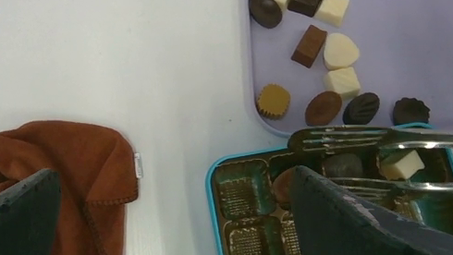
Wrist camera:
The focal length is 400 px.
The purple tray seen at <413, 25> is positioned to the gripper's right.
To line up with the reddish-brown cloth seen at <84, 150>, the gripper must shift left.
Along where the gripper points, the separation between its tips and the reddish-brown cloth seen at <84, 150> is 5.3 inches.
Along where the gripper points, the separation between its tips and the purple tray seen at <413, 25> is 9.2 inches.
